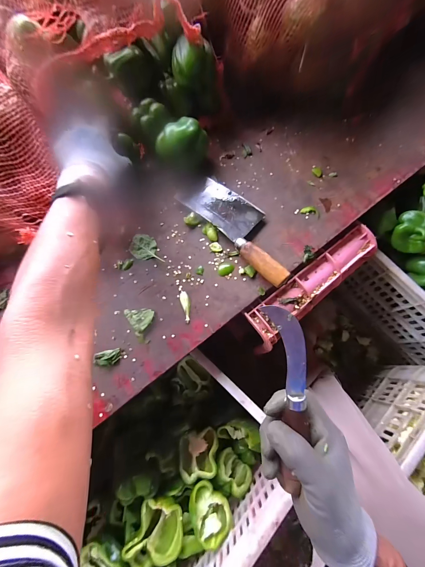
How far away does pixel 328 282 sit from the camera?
428mm

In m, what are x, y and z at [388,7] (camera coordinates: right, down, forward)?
(0.267, -0.420, 0.374)

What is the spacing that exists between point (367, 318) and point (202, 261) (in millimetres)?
505

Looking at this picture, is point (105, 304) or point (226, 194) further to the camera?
point (226, 194)

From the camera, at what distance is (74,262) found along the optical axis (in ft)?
0.786

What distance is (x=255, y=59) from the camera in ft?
1.399

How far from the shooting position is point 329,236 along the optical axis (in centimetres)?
42.4

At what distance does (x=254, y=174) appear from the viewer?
1.552 ft

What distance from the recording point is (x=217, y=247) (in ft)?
1.395

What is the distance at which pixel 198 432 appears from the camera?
0.503 metres

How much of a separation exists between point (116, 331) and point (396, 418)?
554 mm

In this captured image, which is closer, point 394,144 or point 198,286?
point 198,286

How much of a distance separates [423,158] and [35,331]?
65.6 cm

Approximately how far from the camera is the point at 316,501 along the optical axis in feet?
0.629

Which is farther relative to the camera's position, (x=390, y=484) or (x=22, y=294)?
(x=390, y=484)

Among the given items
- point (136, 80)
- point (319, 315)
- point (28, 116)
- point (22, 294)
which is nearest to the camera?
point (22, 294)

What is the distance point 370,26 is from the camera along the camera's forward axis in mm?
387

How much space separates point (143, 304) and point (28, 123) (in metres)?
0.319

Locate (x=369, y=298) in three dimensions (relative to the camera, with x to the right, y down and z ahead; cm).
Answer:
(38.6, 3.7, 60.3)

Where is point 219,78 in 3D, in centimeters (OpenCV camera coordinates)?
(1.3, -38.4, 46.0)

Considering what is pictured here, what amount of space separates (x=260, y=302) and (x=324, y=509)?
0.849ft

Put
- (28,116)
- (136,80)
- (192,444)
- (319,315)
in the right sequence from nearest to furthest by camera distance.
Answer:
(28,116)
(136,80)
(192,444)
(319,315)

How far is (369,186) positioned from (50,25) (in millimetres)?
554
